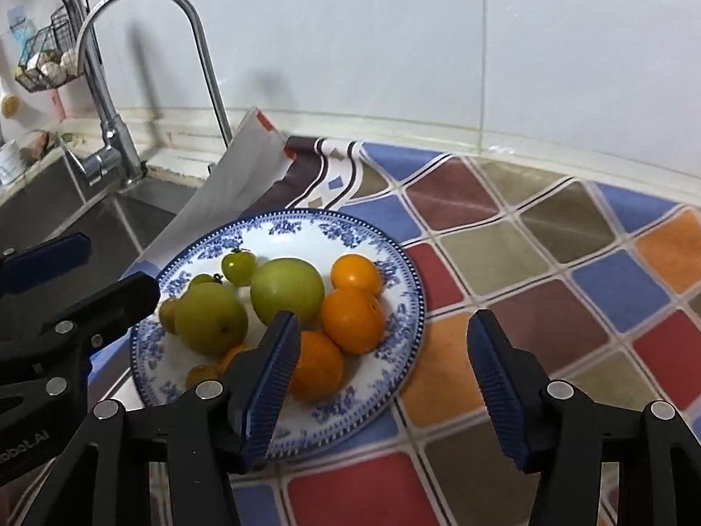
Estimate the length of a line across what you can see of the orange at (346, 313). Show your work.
Real span: about 4.1 cm
Edge pixels: (327, 295), (378, 342)
Span in pixels = sqrt((378 - 327)^2 + (342 - 295)^2) = 69 px
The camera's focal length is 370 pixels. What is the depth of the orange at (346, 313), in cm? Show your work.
Depth = focal length * real span / span in pixels = 370 * 4.1 / 69 = 22.0 cm
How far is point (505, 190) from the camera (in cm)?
31.0
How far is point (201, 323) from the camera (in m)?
0.20
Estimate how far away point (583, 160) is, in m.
0.29
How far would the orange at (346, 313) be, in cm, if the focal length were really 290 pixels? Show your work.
Depth = focal length * real span / span in pixels = 290 * 4.1 / 69 = 17.2 cm
